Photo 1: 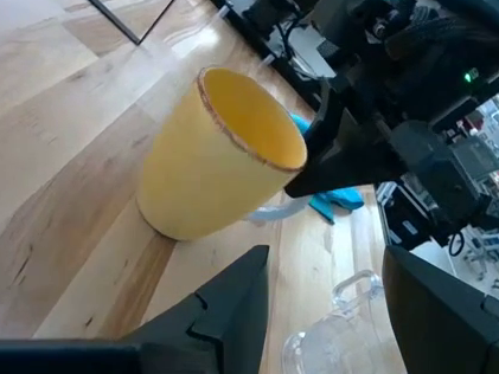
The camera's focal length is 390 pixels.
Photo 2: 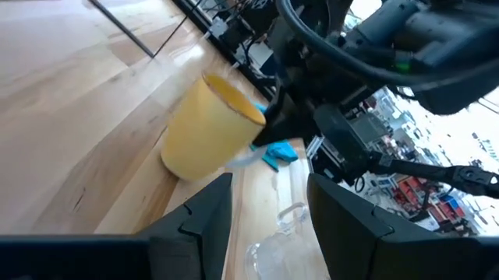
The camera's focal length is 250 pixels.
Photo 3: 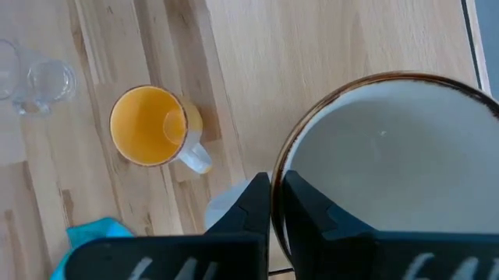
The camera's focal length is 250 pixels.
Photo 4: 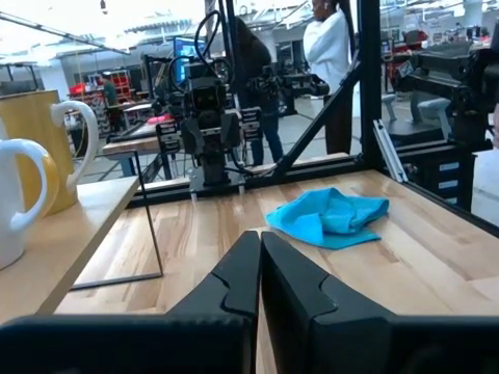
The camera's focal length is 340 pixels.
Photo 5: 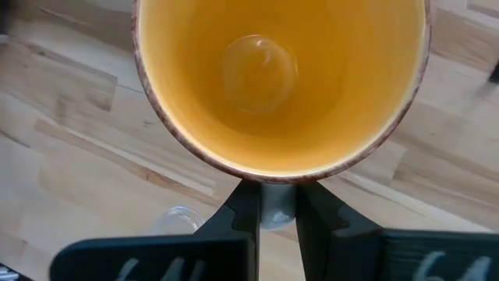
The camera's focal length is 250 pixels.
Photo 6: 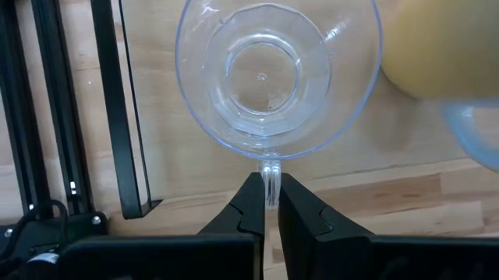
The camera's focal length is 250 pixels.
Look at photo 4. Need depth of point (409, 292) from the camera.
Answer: 39.4 cm
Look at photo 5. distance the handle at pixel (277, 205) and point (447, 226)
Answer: 25.2 cm
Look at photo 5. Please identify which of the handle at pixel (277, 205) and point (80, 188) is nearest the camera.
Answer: the handle at pixel (277, 205)
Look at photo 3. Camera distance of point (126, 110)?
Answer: 27.7 cm
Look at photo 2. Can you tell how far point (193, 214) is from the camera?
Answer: 6.8 cm
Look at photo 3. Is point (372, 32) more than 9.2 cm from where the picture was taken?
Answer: yes
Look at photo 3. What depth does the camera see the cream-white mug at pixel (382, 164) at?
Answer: 13.0 cm
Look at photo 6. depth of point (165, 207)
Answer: 33.5 cm
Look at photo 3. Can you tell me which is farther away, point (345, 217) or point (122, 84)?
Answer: point (122, 84)
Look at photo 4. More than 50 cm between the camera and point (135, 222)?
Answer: yes
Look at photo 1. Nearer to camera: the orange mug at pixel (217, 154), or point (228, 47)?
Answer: the orange mug at pixel (217, 154)
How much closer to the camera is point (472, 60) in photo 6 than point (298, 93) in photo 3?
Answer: 10.6 cm
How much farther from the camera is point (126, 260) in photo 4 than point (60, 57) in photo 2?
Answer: 26.9 cm
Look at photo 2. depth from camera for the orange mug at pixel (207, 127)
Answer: 24.5 cm
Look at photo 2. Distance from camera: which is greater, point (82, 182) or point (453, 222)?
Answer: point (453, 222)
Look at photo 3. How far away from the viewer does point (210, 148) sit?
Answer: 36.5 cm
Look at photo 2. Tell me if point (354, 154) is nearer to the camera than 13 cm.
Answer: no
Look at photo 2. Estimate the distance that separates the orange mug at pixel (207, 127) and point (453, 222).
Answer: 439.3 cm
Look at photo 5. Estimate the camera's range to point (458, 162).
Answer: 24.3 cm
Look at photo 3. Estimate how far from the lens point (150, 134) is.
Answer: 32.5 cm
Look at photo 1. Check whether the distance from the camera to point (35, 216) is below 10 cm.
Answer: no
